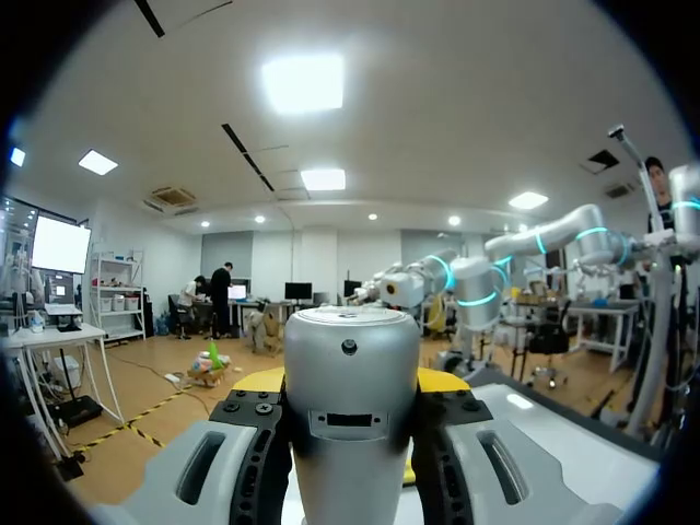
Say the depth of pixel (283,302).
Looks like 4.34 metres.
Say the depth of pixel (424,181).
Roughly 3.16 metres.
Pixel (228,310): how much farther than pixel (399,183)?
About 0.80 metres.
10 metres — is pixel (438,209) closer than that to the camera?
Yes
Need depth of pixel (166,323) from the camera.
3.56 metres or so.
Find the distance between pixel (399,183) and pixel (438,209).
Looks like 1.22 metres.
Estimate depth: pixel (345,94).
1.53 metres or so.
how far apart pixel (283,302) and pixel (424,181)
Roughly 3.33 metres.
